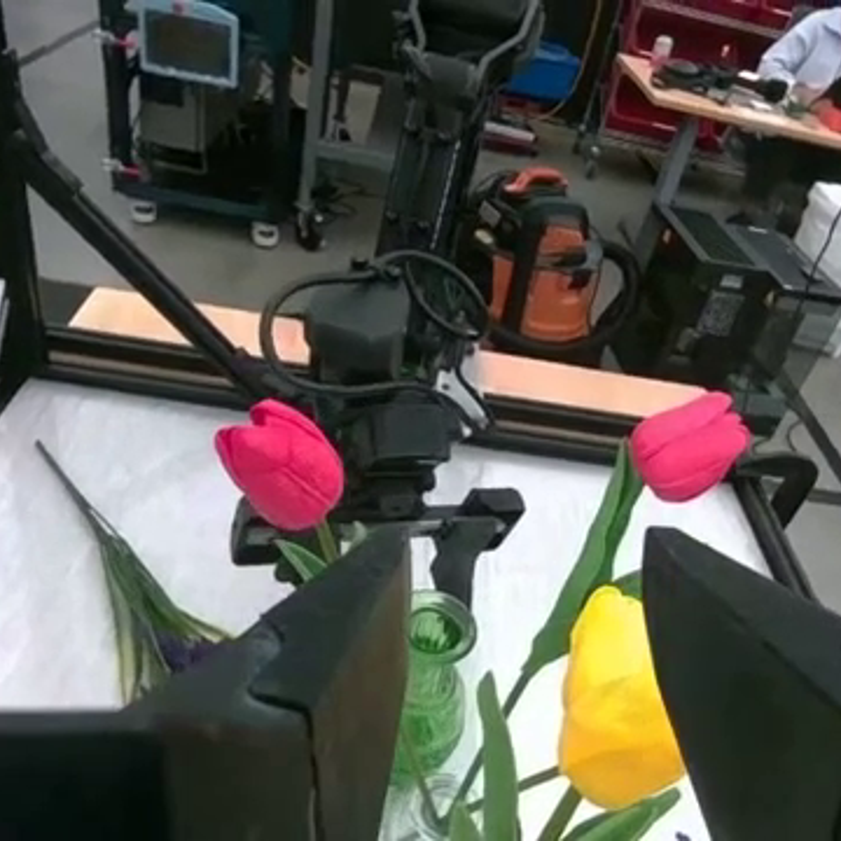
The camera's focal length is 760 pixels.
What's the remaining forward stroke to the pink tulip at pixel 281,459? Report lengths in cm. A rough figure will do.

approximately 13 centimetres

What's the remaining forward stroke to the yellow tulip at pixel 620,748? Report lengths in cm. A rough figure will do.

approximately 5 centimetres

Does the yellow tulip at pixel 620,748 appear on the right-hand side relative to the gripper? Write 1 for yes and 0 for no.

1

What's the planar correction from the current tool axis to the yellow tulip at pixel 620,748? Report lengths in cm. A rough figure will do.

right: 3 centimetres / down: 9 centimetres

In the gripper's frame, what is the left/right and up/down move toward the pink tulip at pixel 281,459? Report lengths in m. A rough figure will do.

left: 0.07 metres / down: 0.04 metres

